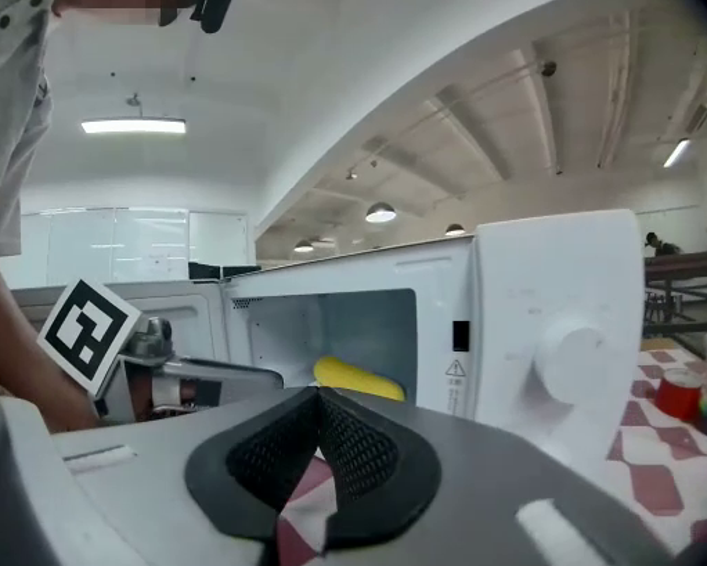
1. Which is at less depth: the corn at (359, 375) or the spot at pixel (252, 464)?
spot at pixel (252, 464)
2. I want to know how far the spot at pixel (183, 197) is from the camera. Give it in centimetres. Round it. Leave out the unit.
239
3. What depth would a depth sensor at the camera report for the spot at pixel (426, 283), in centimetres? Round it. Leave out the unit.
15
